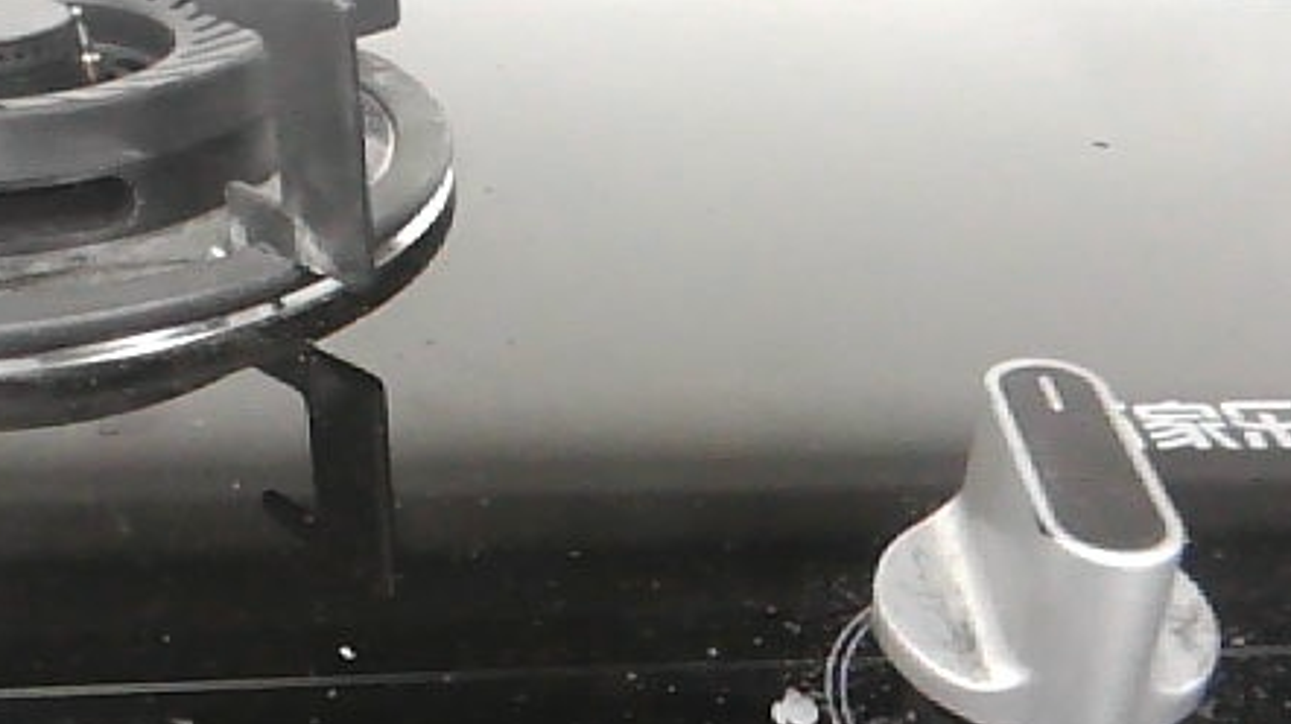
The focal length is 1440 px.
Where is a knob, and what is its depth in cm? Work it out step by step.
Position in the image: (1038, 605)
Opposite edges: (950, 502), (1216, 654)
Size in the image = sqrt((1216 - 950)**2 + (654 - 502)**2) = 306 px
Actual size ~ 3.8 cm
Depth = focal length * actual size / size in the image = 1440 * 3.8 / 306 = 17.9 cm
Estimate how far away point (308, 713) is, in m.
0.189
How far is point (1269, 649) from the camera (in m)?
0.205
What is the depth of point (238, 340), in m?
0.264
